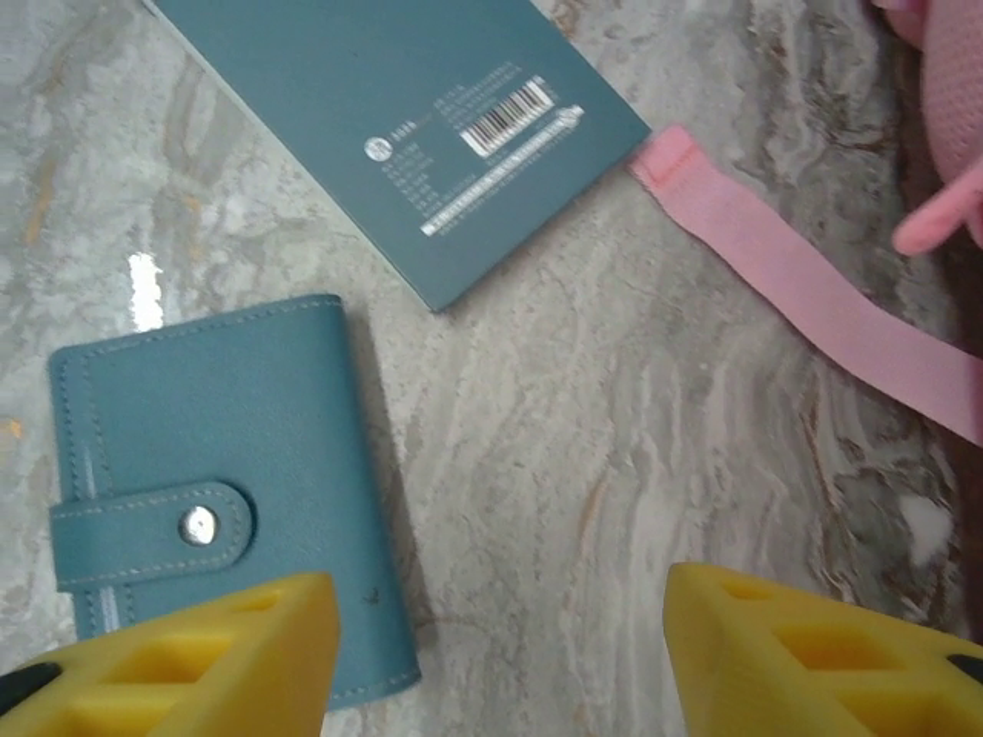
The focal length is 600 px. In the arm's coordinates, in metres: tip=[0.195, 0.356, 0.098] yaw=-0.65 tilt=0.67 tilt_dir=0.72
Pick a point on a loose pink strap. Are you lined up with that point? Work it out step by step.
Loose pink strap: pixel (799, 300)
Spot straight below the gripper: (454, 552)
Gap right in the picture ≈ 0.113 m
Gap up in the picture ≈ 0.077 m
Picture right, in the arm's axes = (cos(yaw), sin(yaw)) = (cos(-0.65), sin(-0.65)) = (0.796, -0.605)
Picture up, in the arm's axes = (-sin(yaw), cos(yaw)) = (0.605, 0.796)
Move = gap right * picture right + gap up * picture up = 0.113 * (0.796, -0.605) + 0.077 * (0.605, 0.796) = (0.137, -0.007) m
Goal = tip + move = (0.195, 0.356) + (0.137, -0.007) = (0.332, 0.349) m
Distance to move = sqrt(0.137^2 + (-0.007)^2) = 0.137 m
Lined up (within 0.02 m)? 0.137 >= 0.02, so no
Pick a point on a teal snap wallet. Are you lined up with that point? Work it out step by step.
Teal snap wallet: pixel (217, 492)
Spot straight below the gripper: (454, 552)
Gap right in the picture ≈ -0.060 m
Gap up in the picture ≈ 0.017 m
Picture right, in the arm's axes = (cos(yaw), sin(yaw)) = (cos(-0.65), sin(-0.65)) = (0.796, -0.605)
Picture up, in the arm's axes = (-sin(yaw), cos(yaw)) = (0.605, 0.796)
Move = gap right * picture right + gap up * picture up = -0.060 * (0.796, -0.605) + 0.017 * (0.605, 0.796) = (-0.037, 0.050) m
Goal = tip + move = (0.195, 0.356) + (-0.037, 0.050) = (0.158, 0.406) m
Distance to move = sqrt((-0.037)^2 + 0.050^2) = 0.062 m
Lined up (within 0.02 m)? 0.062 >= 0.02, so no
